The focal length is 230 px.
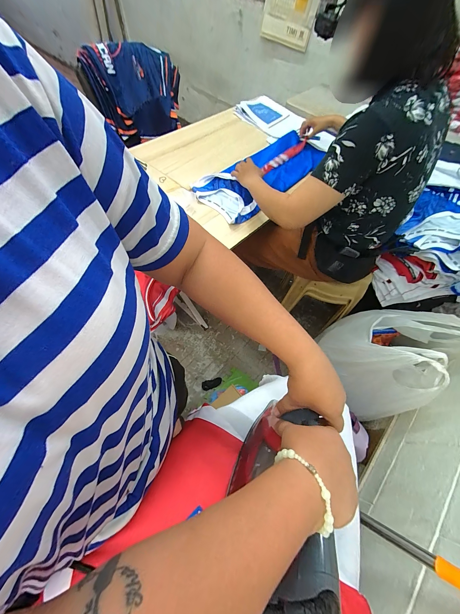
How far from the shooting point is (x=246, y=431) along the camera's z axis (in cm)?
41.5

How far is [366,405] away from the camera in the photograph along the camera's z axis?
0.841 m

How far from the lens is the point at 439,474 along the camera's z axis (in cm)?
56.6

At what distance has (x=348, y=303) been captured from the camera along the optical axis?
3.220 ft

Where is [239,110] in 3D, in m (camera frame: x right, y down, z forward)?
(0.045, -0.933, 1.069)

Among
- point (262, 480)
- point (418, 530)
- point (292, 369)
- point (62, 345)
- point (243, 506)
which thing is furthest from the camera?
point (418, 530)

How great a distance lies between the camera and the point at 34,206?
12.8 centimetres

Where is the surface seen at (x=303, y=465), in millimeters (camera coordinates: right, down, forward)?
(70, 151, 215)

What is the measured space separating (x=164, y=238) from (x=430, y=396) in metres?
0.825

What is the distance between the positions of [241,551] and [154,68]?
1.699m

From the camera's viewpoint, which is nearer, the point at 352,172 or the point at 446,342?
the point at 352,172

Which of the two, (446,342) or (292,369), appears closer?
(292,369)

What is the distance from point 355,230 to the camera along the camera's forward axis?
26.98 inches

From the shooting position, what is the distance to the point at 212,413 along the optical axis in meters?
0.438

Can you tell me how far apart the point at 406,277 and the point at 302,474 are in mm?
966

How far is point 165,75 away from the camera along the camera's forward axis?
114.8 cm

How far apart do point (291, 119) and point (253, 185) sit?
0.601 m

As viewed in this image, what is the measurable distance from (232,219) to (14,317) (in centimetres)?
74.4

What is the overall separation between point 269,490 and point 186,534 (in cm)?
7.2

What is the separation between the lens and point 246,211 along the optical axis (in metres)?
0.807

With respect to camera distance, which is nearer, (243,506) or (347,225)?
(243,506)

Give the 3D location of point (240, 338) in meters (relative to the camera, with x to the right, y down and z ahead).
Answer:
(0.057, 0.177, 1.281)

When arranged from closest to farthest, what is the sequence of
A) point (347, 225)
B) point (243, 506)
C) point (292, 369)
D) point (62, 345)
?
point (62, 345) → point (243, 506) → point (292, 369) → point (347, 225)
